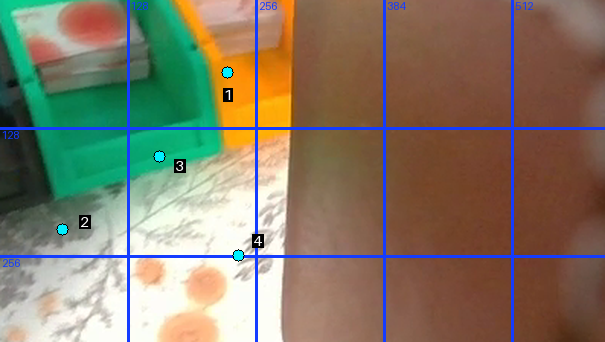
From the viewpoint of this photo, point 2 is 17.8 inches away.
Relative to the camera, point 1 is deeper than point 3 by 4.1 inches.
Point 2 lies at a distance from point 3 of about 3.2 inches.
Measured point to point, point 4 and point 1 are 7.0 inches apart.
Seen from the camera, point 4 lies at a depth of 18.3 inches.
